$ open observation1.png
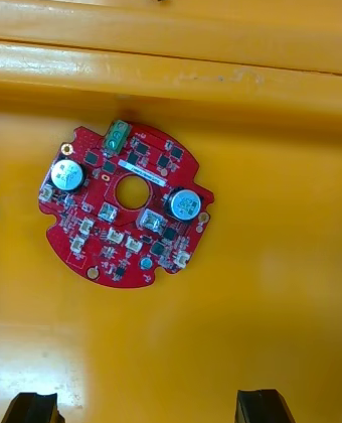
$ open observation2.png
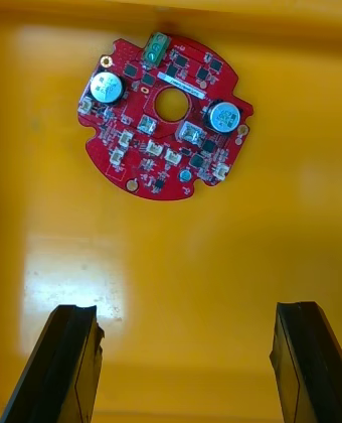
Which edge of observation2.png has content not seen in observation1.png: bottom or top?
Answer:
bottom
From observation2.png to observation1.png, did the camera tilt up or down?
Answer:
up
